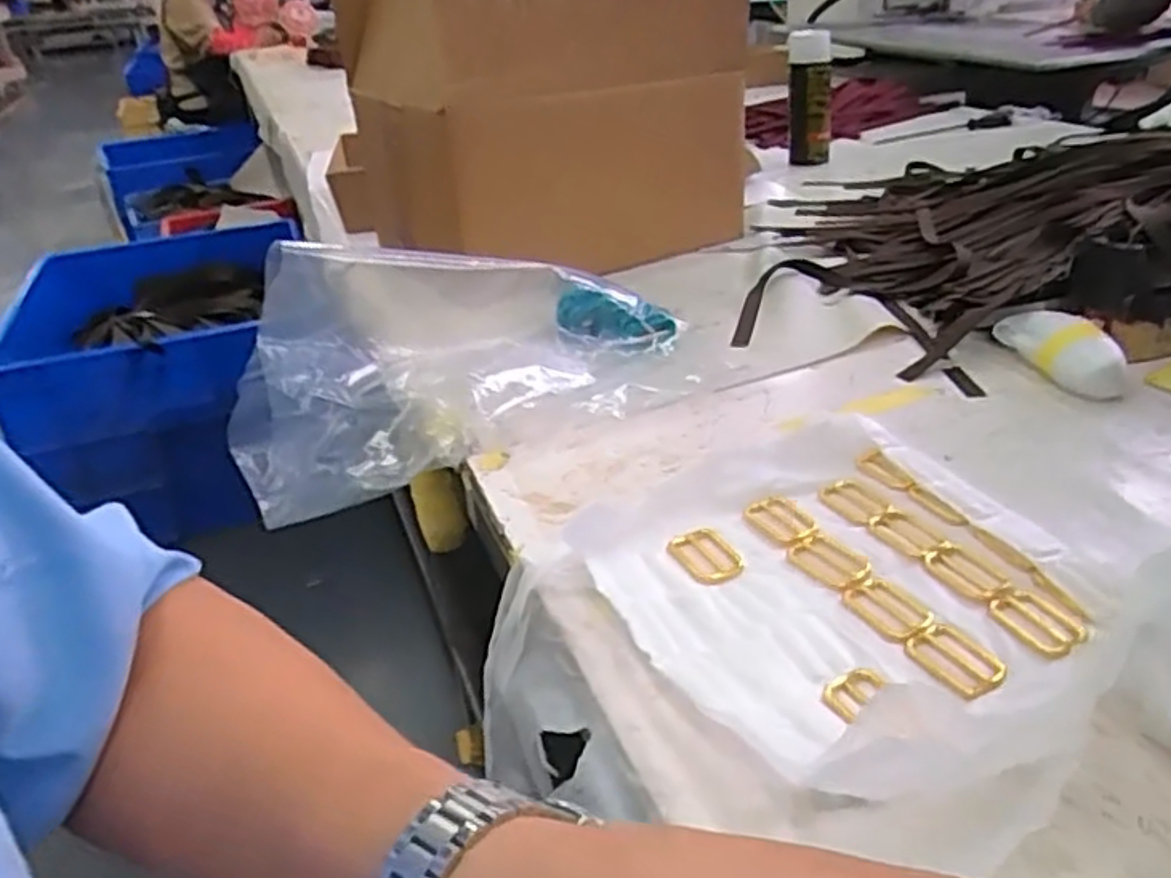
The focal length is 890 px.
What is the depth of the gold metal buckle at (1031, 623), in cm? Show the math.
Endpoints: (999, 592), (1079, 644)
Actual span ≈ 4.9 cm
Span in pixels = √((1079 − 999)² + (644 − 592)²) = 95 px
Distance = focal length × actual span / span in pixels = 890 × 4.9 / 95 = 45.9 cm
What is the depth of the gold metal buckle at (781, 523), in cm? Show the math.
Endpoints: (755, 502), (804, 541)
Actual span ≈ 3.9 cm
Span in pixels = √((804 − 755)² + (541 − 502)²) = 63 px
Distance = focal length × actual span / span in pixels = 890 × 3.9 / 63 = 55.1 cm
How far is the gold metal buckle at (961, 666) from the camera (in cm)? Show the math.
Endpoints: (916, 632), (995, 689)
Actual span ≈ 4.8 cm
Span in pixels = √((995 − 916)² + (689 − 632)²) = 97 px
Distance = focal length × actual span / span in pixels = 890 × 4.8 / 97 = 44.0 cm
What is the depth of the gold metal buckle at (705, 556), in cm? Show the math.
Endpoints: (683, 534), (729, 581)
Actual span ≈ 3.8 cm
Span in pixels = √((729 − 683)² + (581 − 534)²) = 66 px
Distance = focal length × actual span / span in pixels = 890 × 3.8 / 66 = 51.2 cm
